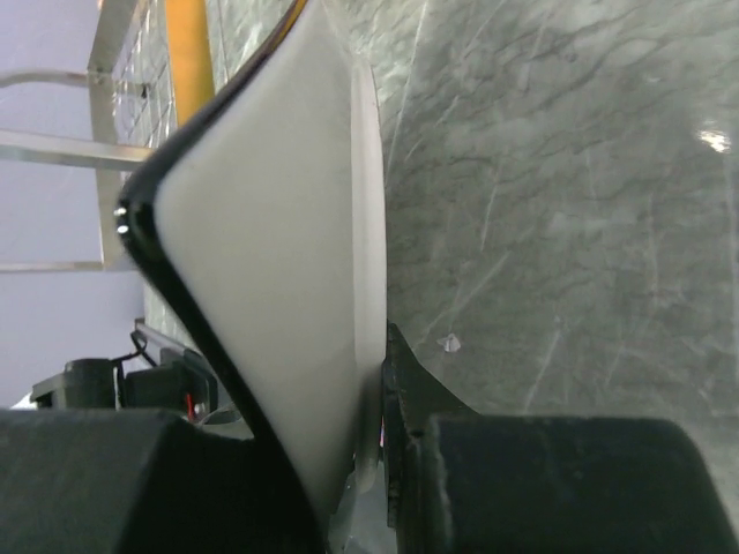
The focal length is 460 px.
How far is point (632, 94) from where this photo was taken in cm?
15.8

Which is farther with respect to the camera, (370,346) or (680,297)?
(680,297)

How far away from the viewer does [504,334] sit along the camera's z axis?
20.5 centimetres

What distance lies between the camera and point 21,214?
0.682 meters

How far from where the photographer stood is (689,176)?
146 millimetres

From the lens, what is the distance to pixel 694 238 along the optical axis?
0.480ft

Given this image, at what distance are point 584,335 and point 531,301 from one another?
2.6 centimetres

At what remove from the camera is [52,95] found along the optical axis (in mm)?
705

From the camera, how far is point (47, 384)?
475mm

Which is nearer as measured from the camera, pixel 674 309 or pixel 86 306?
pixel 674 309

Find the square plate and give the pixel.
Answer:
(278,231)

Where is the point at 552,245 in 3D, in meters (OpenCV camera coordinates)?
(0.071, -0.012, 0.185)

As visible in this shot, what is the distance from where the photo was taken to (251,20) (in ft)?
1.259

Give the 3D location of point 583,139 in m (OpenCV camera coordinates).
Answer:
(0.078, -0.052, 0.172)

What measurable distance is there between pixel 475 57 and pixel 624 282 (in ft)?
0.395

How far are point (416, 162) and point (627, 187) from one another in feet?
0.359

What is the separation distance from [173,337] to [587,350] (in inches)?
23.07

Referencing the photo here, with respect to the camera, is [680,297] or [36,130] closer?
[680,297]
